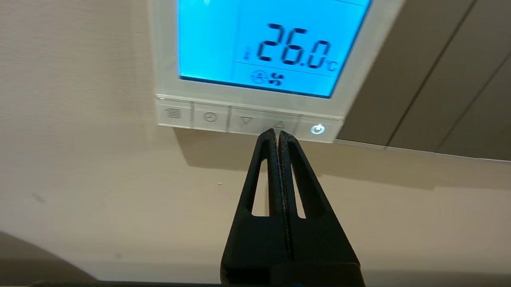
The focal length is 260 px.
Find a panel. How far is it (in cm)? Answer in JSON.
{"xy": [164, 59], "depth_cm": 9.7}
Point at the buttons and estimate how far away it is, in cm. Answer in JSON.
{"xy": [210, 117], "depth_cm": 11.6}
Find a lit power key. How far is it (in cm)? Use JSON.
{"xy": [317, 129], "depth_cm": 12.3}
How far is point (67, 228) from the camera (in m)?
0.205
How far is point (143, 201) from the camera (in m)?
0.184
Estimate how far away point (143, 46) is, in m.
0.110
